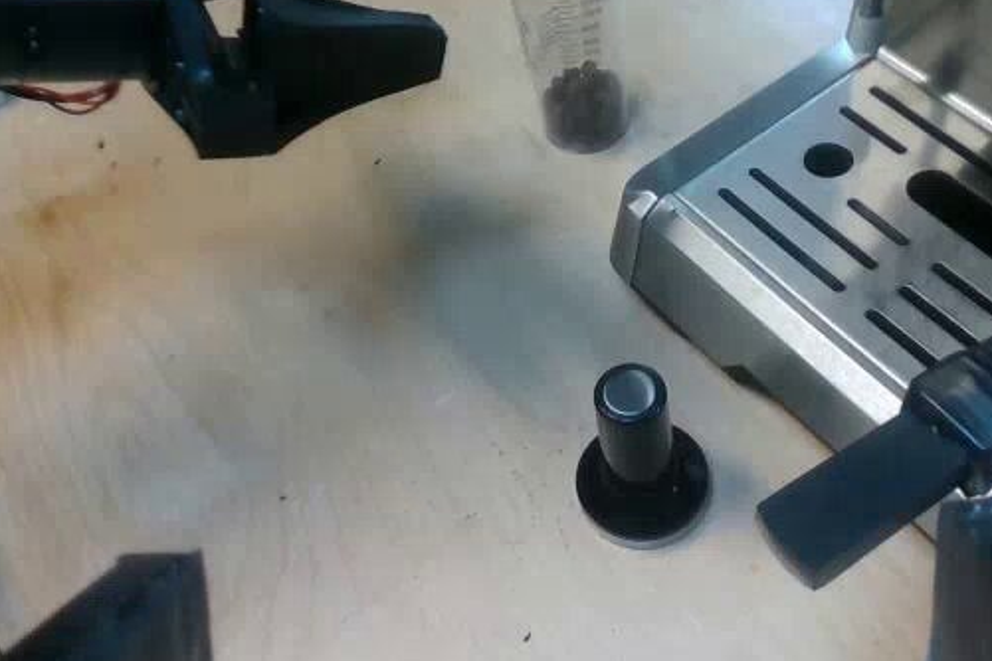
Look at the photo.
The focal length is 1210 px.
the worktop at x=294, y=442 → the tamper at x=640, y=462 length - 0.154 m
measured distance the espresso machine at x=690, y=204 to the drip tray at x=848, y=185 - 0.060 m
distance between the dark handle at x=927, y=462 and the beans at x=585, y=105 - 0.305 m
